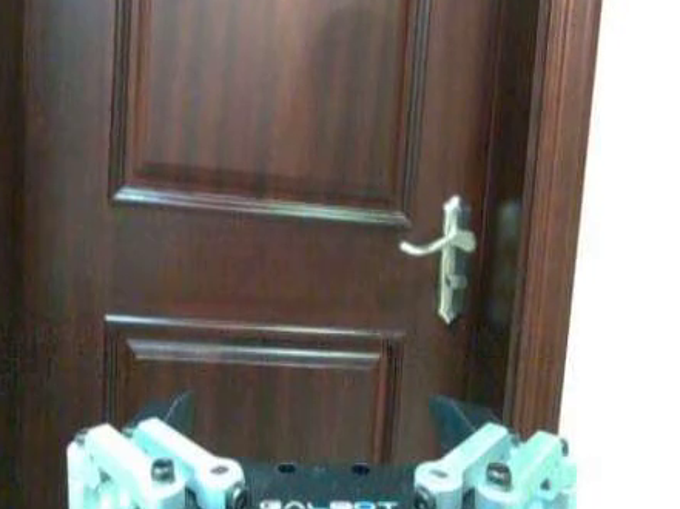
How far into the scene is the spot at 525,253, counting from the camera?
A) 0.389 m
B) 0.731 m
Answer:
B
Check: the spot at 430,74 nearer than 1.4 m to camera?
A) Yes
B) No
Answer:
A
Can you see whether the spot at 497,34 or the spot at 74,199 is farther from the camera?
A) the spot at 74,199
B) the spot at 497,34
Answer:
B
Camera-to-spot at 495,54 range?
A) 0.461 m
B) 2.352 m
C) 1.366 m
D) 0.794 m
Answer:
D
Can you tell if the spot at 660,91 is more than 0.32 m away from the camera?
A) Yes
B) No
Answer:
A
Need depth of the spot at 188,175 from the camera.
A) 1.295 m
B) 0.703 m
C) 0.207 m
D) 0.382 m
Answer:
B
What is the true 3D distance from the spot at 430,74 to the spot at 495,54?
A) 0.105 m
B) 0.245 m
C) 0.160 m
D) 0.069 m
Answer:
A
